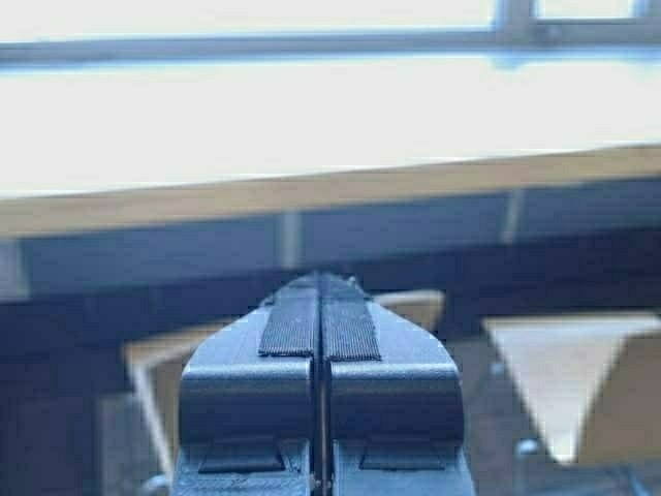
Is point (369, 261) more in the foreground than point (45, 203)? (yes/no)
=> no
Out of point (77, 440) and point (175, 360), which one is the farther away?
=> point (77, 440)
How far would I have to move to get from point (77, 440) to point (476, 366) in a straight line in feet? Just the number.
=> 3.4
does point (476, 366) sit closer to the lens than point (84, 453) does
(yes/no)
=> no
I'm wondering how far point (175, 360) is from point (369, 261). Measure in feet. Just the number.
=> 3.8
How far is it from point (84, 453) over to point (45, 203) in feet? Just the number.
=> 2.1
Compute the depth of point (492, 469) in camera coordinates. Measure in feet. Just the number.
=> 5.2
